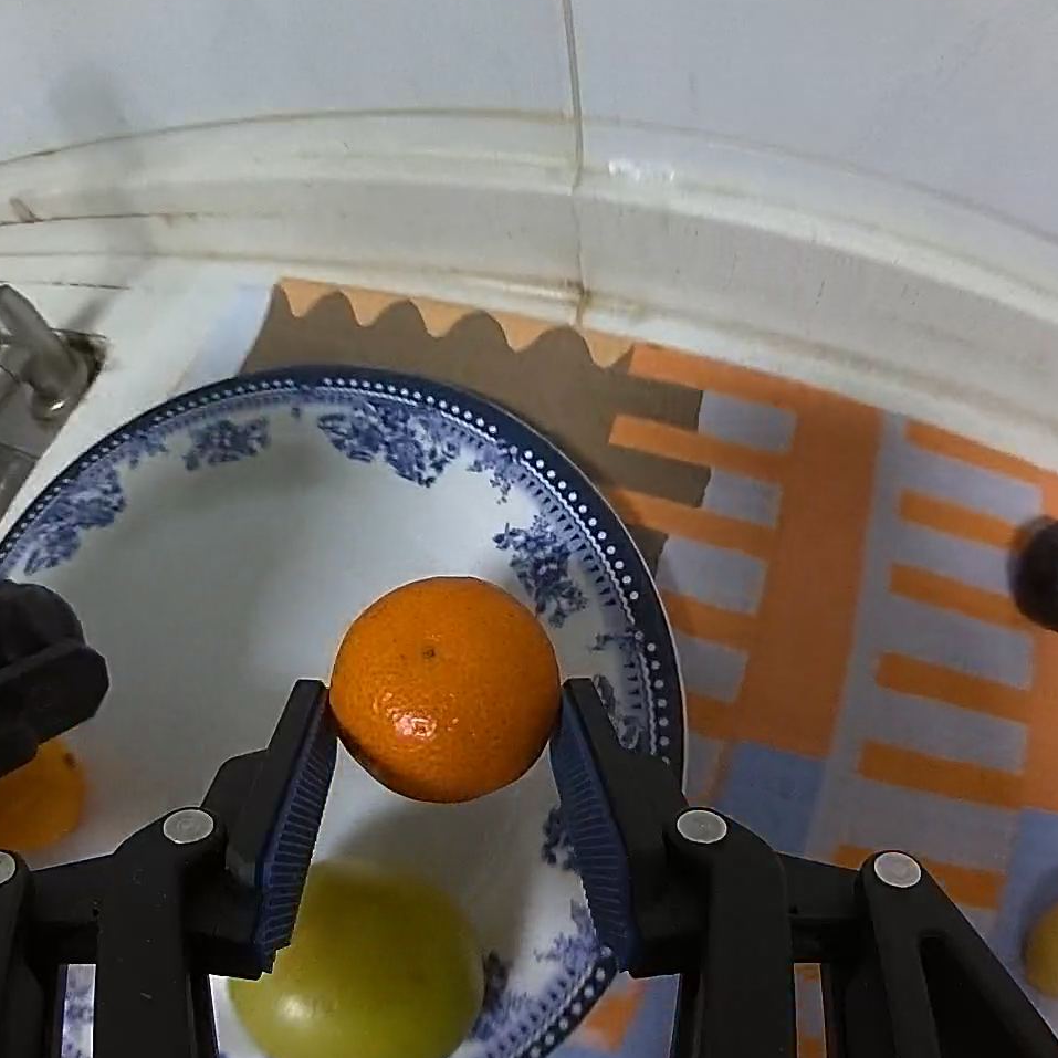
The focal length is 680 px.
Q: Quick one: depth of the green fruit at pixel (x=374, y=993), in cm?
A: About 9.1 cm.
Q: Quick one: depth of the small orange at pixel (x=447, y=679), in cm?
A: About 10.4 cm.
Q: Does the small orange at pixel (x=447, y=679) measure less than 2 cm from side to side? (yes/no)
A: No.
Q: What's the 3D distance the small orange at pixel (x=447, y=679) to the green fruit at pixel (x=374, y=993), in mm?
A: About 56 mm.
